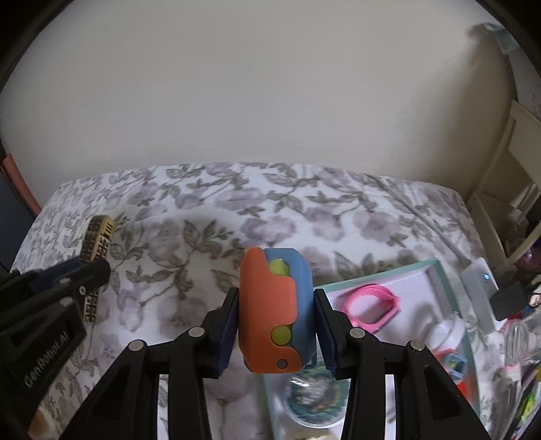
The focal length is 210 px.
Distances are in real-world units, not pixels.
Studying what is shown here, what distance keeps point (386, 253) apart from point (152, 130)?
19.10 inches

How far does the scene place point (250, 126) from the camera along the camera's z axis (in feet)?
1.073

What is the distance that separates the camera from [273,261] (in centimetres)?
11.3

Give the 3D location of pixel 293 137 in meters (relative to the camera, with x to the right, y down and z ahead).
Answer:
(0.035, -0.177, 0.334)

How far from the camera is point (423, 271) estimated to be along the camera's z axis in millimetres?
222

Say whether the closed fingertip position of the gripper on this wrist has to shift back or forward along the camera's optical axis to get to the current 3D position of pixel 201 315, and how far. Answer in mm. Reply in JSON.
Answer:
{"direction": "forward", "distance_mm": 82}

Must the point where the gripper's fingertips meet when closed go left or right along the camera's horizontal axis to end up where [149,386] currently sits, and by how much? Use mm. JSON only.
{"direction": "left", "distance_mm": 46}

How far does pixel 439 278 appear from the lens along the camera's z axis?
0.658ft

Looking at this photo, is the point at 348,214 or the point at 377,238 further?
the point at 348,214

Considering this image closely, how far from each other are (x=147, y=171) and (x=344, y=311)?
465 millimetres

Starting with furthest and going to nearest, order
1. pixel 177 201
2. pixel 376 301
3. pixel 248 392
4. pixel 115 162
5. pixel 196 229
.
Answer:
1. pixel 115 162
2. pixel 177 201
3. pixel 196 229
4. pixel 376 301
5. pixel 248 392

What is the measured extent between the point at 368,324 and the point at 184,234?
0.848 feet

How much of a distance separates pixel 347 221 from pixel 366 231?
3.0 centimetres

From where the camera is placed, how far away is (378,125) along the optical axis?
0.292 meters

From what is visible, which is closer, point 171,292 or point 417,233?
point 171,292

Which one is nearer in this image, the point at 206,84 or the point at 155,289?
the point at 155,289

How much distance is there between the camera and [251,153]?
1.196 feet

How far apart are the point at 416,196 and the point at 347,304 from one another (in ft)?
0.861

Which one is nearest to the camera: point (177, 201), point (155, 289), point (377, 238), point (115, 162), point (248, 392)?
point (248, 392)

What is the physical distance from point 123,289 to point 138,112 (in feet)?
1.160

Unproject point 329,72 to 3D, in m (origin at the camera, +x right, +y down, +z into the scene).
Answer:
(0.087, -0.259, 0.242)

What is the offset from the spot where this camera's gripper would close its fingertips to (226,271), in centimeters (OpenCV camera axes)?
(-5.8, 0.4, 11.3)

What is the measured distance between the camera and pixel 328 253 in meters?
0.252

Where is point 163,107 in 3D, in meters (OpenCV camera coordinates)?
(-0.214, -0.254, 0.303)

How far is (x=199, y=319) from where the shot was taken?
209 mm

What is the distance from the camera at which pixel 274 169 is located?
355mm

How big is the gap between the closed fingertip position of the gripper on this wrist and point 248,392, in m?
0.122
